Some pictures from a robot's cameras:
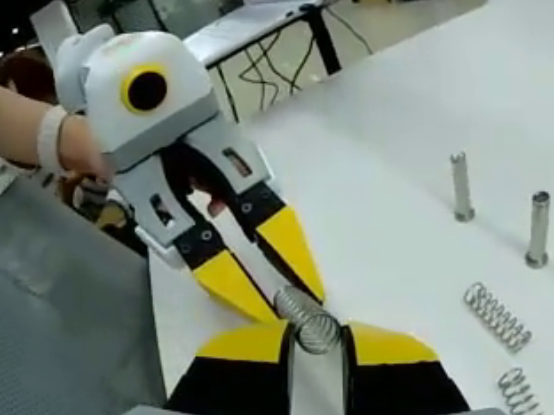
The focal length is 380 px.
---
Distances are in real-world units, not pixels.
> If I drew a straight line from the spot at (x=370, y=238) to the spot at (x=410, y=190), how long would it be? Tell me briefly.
Estimated: 2.5 in.
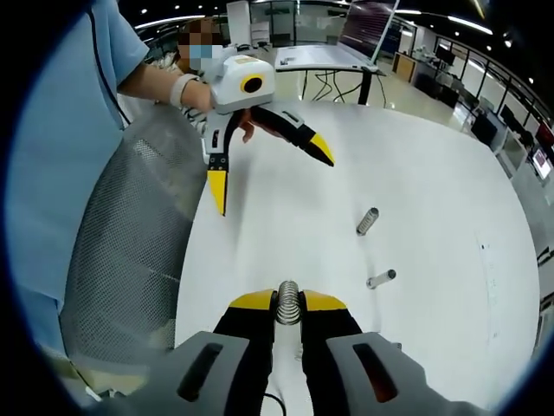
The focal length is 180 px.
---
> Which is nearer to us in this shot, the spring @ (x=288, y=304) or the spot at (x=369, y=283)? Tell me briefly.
The spring @ (x=288, y=304), it seems.
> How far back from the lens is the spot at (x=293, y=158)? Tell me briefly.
It's roughly 13.4 in from the lens.
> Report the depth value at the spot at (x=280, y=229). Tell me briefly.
Around 10.3 in.
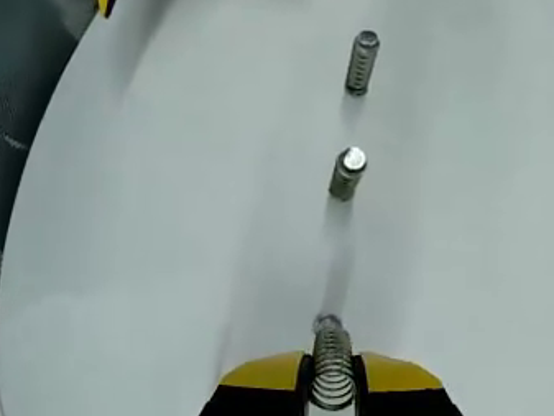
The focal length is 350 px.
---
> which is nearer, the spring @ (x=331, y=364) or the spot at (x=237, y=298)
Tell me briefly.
Should be the spring @ (x=331, y=364).
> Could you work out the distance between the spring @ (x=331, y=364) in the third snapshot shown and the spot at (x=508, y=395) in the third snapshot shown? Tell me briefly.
Close to 6.7 in.
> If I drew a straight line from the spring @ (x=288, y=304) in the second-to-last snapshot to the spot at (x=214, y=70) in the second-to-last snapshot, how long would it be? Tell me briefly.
Looks like 9.3 in.
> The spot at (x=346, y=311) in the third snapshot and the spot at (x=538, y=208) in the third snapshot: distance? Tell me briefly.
Straight line: 6.4 in.
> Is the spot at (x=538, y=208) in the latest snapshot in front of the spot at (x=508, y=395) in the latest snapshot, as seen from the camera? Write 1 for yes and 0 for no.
0
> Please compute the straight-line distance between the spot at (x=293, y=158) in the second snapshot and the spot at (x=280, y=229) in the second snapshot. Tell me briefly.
The distance is about 6.0 in.
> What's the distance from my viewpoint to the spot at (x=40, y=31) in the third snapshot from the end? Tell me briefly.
The depth is 181.9 in.
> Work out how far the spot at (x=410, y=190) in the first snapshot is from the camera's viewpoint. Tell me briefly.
Looks like 12.7 in.
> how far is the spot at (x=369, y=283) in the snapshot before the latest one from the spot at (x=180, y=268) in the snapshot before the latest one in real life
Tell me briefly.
Straight line: 11.3 in.
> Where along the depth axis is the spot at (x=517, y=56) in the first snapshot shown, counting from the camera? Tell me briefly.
I'd estimate 17.2 in.
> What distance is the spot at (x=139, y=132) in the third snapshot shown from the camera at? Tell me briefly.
Depth: 9.4 in.
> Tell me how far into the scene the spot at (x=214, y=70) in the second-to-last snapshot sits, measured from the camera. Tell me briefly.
Close to 5.9 in.
